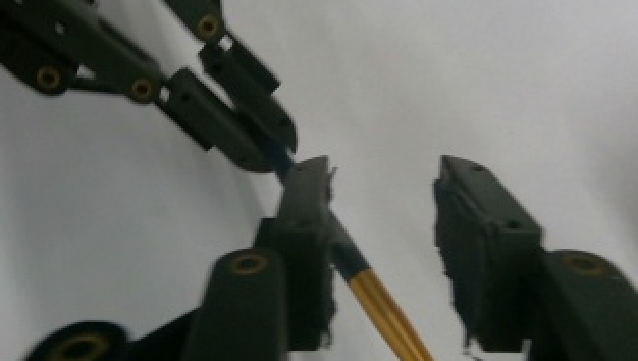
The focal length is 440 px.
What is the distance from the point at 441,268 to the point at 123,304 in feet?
0.44

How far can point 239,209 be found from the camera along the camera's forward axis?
0.641ft

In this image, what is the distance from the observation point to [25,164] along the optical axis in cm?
20.1

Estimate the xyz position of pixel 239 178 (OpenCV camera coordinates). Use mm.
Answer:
(-35, -1, 199)

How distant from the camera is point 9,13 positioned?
107mm

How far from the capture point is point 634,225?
0.19 meters

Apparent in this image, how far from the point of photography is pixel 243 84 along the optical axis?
133 mm

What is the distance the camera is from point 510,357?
17.7cm

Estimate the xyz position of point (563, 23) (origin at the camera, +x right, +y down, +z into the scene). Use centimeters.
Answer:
(12.5, -8.0, 21.7)

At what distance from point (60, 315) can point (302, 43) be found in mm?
158

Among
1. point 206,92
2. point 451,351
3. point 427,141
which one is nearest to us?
point 206,92

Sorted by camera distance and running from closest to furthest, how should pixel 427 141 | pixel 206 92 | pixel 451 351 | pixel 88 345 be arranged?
pixel 88 345 < pixel 206 92 < pixel 451 351 < pixel 427 141

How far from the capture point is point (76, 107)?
0.21 meters

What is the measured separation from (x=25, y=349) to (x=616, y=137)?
0.27m

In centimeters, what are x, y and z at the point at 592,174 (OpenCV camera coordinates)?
(12.6, -0.3, 19.7)

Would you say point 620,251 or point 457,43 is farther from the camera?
point 457,43

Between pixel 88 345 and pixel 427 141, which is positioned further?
pixel 427 141

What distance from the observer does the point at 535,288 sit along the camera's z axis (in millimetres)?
71

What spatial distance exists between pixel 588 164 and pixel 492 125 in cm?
4.7

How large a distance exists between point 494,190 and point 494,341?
0.092 ft

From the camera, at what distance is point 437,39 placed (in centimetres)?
21.5

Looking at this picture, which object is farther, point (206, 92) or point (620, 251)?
point (620, 251)

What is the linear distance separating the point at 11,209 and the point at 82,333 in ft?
0.55
